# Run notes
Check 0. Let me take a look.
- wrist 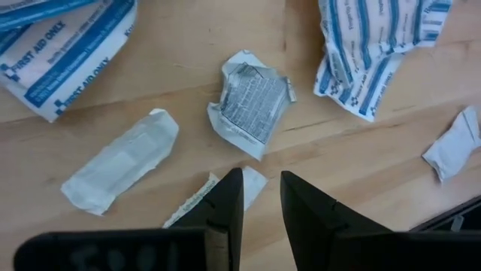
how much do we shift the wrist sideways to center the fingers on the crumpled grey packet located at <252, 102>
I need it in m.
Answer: 0.005 metres left.
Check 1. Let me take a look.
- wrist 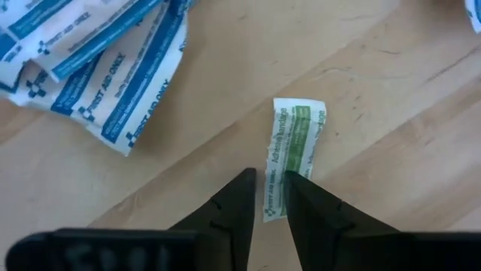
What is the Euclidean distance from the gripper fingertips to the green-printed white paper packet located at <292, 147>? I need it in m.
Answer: 0.020 metres.
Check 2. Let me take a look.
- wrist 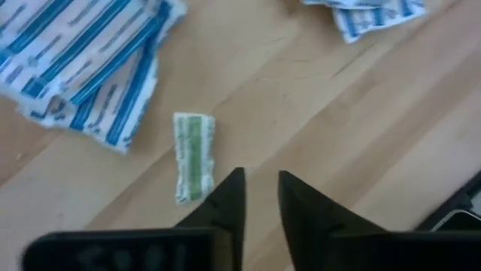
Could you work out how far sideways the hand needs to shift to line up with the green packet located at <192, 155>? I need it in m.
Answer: 0.039 metres left.
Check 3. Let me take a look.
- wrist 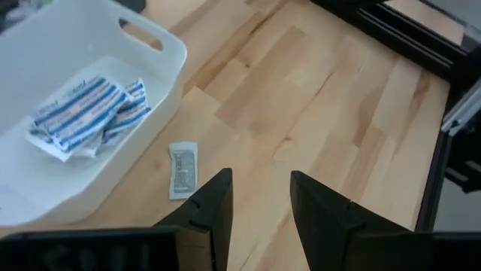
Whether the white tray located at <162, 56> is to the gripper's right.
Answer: No.
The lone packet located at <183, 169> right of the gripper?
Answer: No.
